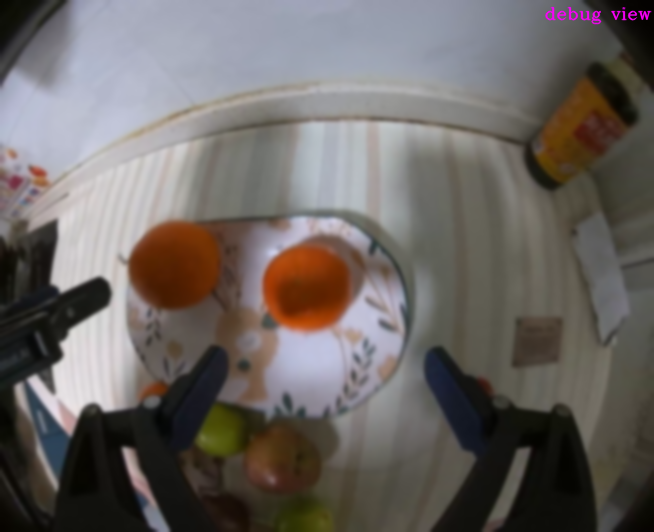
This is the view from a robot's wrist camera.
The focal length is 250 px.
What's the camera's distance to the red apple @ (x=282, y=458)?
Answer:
Roughly 5.9 in.
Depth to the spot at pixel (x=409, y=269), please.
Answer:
Roughly 8.1 in.
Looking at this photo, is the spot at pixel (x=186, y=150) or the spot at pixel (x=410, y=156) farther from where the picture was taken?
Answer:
The spot at pixel (x=186, y=150).
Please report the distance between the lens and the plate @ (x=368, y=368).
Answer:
Roughly 7.2 in.
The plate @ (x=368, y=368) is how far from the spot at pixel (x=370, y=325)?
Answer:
Roughly 1.3 in.
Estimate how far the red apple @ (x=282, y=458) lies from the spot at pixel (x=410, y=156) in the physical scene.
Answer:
Roughly 11.1 in.
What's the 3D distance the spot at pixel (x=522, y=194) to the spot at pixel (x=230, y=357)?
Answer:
Roughly 13.2 in.
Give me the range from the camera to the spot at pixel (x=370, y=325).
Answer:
Roughly 7.5 in.
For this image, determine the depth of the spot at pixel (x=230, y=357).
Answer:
Roughly 8.2 in.
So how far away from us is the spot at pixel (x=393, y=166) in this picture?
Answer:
Roughly 8.6 in.
